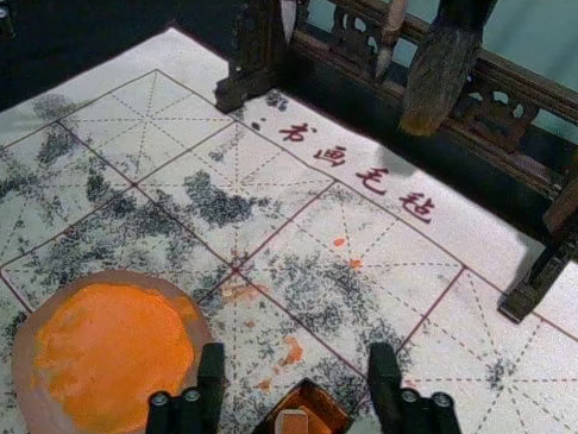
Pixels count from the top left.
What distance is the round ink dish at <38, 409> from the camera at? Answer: 21.0 centimetres
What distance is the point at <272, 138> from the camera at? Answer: 35.4 centimetres
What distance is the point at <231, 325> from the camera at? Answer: 25.7 centimetres
